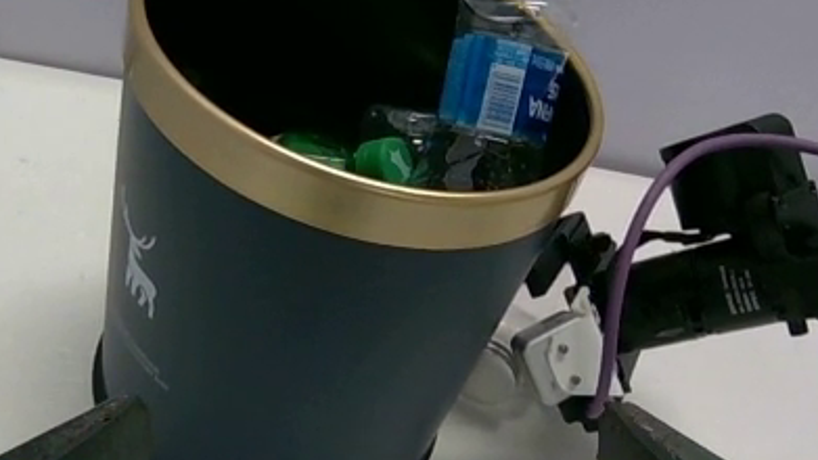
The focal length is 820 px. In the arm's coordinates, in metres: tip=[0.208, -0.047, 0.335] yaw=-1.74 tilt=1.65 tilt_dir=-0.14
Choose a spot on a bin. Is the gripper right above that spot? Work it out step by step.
Bin: at (304, 310)
Where the gripper would land: below the picture
Offset right in the picture: about 0.004 m
Offset up in the picture: about 0.152 m
Picture right, in the arm's axes = (cos(yaw), sin(yaw)) = (cos(-1.74), sin(-1.74)) = (-0.168, -0.986)
Picture up, in the arm's axes = (-sin(yaw), cos(yaw)) = (0.986, -0.168)
Move = offset right * picture right + offset up * picture up = 0.004 * (-0.168, -0.986) + 0.152 * (0.986, -0.168) = (0.149, -0.029) m
Goal = tip + move = (0.208, -0.047) + (0.149, -0.029) = (0.357, -0.076) m
Length of the move = sqrt(0.149^2 + (-0.029)^2) = 0.152 m
Lined up (within 0.02 m)? 0.152 >= 0.02, so no
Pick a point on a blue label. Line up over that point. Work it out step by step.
Blue label: at (501, 90)
Where the gripper would land: below the picture
Offset right in the picture: about 0.075 m
Offset up in the picture: about 0.258 m
Picture right, in the arm's axes = (cos(yaw), sin(yaw)) = (cos(-1.74), sin(-1.74)) = (-0.168, -0.986)
Picture up, in the arm's axes = (-sin(yaw), cos(yaw)) = (0.986, -0.168)
Move = offset right * picture right + offset up * picture up = 0.075 * (-0.168, -0.986) + 0.258 * (0.986, -0.168) = (0.242, -0.117) m
Goal = tip + move = (0.208, -0.047) + (0.242, -0.117) = (0.450, -0.164) m
Length of the move = sqrt(0.242^2 + (-0.117)^2) = 0.269 m
Lined up before moving (within 0.02 m)? 0.269 >= 0.02, so no
